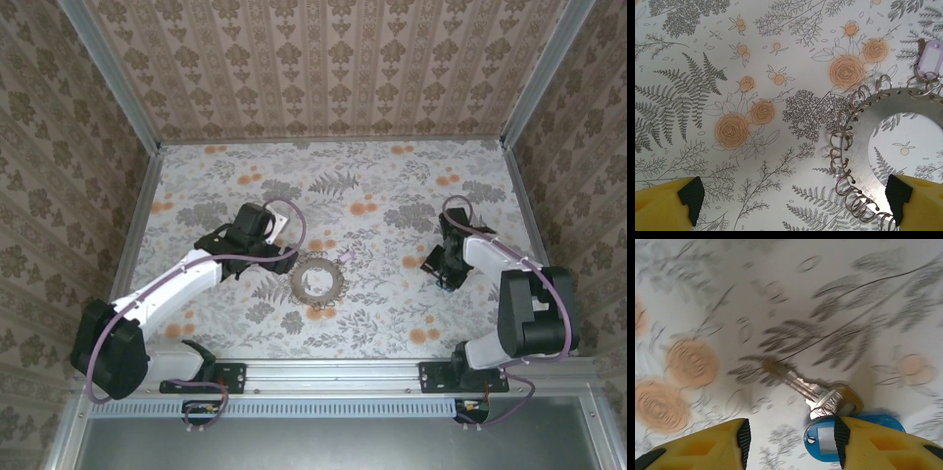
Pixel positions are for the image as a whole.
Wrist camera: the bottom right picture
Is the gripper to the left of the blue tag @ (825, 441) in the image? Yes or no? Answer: yes
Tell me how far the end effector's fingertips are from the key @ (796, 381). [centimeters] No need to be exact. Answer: 2 cm
